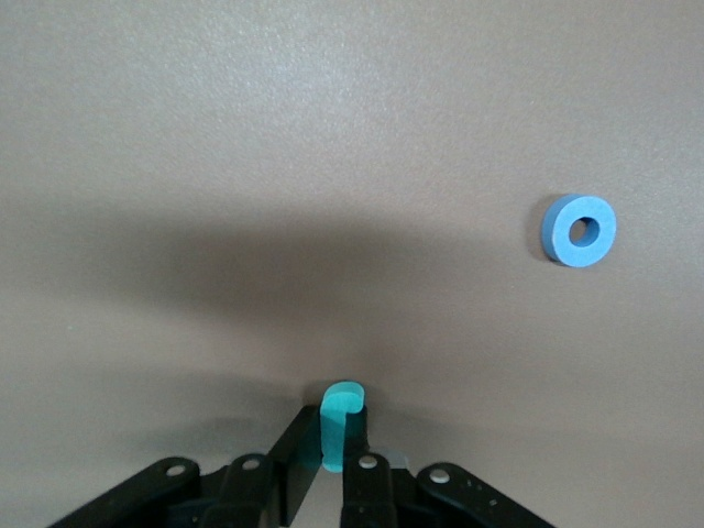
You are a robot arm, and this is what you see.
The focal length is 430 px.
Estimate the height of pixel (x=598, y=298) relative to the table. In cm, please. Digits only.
0.0
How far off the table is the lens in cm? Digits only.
14.0
